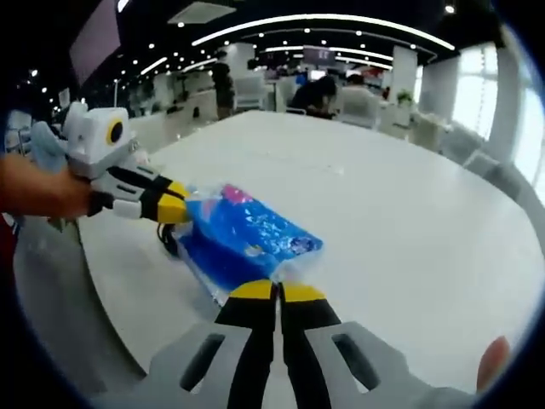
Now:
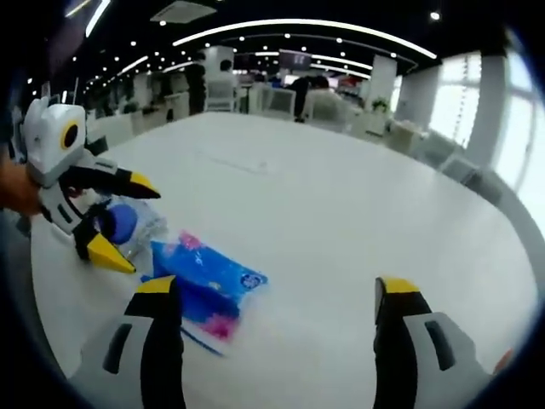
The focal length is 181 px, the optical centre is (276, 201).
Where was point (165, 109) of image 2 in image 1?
[190, 107]
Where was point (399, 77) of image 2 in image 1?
[420, 68]
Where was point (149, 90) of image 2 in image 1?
[170, 90]
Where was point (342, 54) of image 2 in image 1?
[362, 46]
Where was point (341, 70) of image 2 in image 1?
[361, 61]
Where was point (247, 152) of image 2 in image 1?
[310, 154]
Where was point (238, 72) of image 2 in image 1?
[259, 67]
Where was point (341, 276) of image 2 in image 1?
[404, 250]
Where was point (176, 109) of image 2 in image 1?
[202, 107]
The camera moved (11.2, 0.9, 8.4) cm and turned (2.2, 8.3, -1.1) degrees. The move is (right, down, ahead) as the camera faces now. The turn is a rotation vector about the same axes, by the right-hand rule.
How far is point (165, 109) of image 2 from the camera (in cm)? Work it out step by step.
Same point in image 1: (190, 107)
Lens distortion: too large to triangulate
Estimated depth ≈ 362.4 cm
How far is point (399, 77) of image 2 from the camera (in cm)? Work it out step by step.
Same point in image 1: (420, 68)
Lens distortion: too large to triangulate
Estimated depth ≈ 341.0 cm
